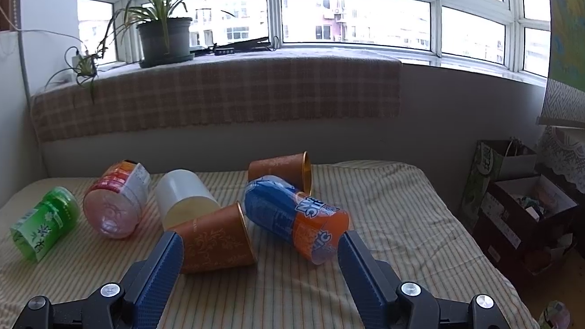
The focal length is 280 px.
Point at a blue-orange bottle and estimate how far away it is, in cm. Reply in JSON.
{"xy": [294, 218], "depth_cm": 28.2}
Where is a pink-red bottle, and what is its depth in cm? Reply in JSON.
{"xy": [116, 196], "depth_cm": 30.5}
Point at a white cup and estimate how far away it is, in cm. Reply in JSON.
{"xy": [186, 199], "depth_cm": 29.0}
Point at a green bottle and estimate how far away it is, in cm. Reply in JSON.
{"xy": [45, 217], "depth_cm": 29.2}
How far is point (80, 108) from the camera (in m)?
0.548
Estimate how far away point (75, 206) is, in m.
0.346
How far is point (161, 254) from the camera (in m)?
0.095
